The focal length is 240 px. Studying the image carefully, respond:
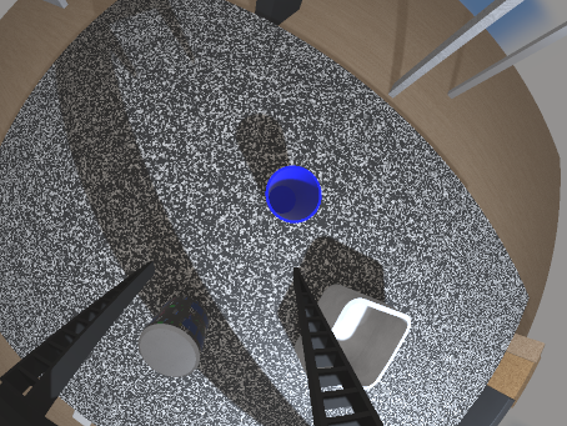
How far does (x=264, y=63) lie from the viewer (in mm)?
350

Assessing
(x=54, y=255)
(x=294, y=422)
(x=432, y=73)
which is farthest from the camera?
(x=432, y=73)

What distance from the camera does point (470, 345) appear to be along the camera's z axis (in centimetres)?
43.9

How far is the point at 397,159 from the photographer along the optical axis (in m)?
0.393

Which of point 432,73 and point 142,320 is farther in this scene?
point 432,73

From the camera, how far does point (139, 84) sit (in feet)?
1.010

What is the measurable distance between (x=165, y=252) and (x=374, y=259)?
0.332 m

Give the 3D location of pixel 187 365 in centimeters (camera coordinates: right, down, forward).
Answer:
(-10.4, 17.2, 21.2)

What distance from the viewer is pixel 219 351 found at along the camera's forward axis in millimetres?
323

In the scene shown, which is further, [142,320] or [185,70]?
[185,70]

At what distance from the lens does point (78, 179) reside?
28.4cm

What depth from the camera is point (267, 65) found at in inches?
13.84

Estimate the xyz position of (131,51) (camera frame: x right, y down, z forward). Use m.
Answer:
(-0.280, -0.299, 0.303)

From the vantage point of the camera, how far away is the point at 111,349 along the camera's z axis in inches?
11.23

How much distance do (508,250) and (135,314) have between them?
300.0 cm

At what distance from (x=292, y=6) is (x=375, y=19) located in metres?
0.813

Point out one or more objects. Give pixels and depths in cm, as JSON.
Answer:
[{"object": "cup", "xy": [294, 194], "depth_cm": 34.9}, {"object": "can", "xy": [175, 337], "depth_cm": 21.1}, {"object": "bin", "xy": [362, 331], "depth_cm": 36.7}]

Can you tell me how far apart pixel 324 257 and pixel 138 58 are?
1.574 feet
